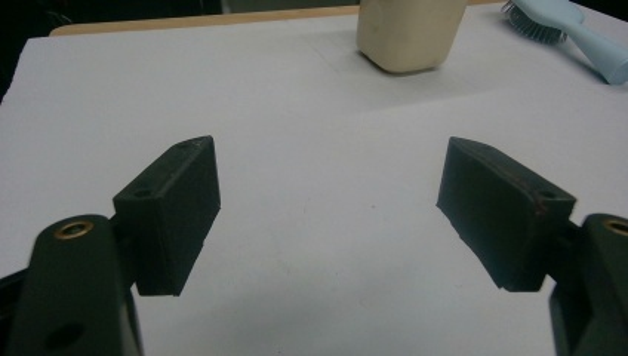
Q1. If I'm looking through this camera, how far away is pixel <585, 94>?
A1. 32.3 cm.

Q2. How far away does pixel <248, 193> sit from the point where this was shot?
A2. 19.3 cm.

Q3. For this image, determine the depth of pixel <467, 281>.
A3. 16.2 cm.

